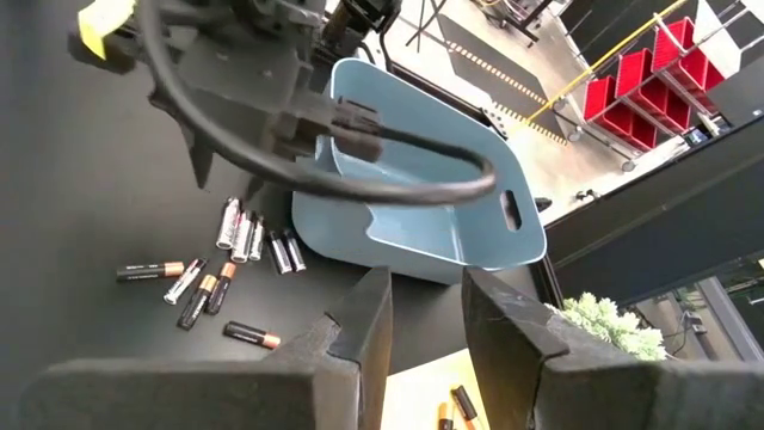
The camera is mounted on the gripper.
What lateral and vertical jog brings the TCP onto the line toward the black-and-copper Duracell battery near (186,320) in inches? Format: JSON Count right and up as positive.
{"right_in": -6.3, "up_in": -4.6}

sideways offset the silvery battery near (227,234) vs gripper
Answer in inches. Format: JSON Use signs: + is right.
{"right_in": -5.9}

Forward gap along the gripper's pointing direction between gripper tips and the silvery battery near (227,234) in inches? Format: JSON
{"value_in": 8.5}

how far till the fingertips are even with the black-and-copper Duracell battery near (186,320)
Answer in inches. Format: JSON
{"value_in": 5.7}

